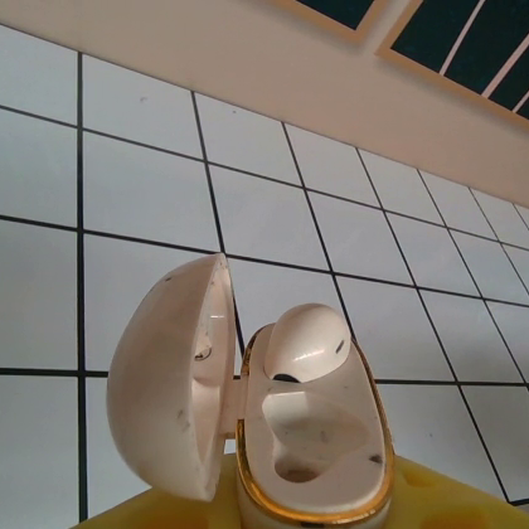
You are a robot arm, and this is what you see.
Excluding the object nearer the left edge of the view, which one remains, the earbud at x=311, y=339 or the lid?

the earbud

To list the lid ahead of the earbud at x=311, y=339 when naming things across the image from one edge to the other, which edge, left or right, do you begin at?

left

